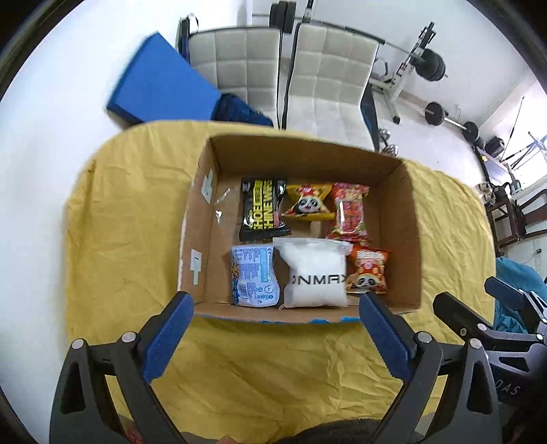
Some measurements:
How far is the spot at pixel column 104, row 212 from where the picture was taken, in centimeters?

32.7 cm.

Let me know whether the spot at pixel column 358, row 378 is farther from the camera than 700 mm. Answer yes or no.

No.

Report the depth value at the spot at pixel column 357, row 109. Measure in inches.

36.7 in.

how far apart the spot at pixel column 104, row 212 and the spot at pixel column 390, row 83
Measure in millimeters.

2477 mm.

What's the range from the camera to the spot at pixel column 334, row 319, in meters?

0.226 m.

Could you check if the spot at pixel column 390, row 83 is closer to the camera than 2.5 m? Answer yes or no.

Yes.

